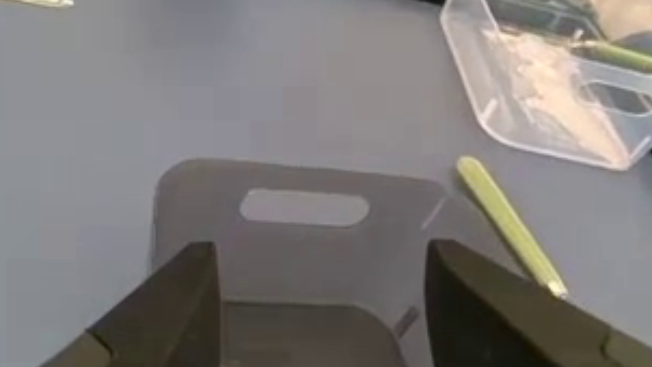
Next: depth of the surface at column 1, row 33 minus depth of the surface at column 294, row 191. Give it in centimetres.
11.1 cm
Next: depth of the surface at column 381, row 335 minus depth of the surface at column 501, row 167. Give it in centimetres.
-13.9 cm
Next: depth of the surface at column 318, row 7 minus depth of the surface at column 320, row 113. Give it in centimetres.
10.4 cm
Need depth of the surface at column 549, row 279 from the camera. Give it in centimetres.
40.9 cm
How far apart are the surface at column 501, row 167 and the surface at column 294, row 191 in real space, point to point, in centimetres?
22.4 cm
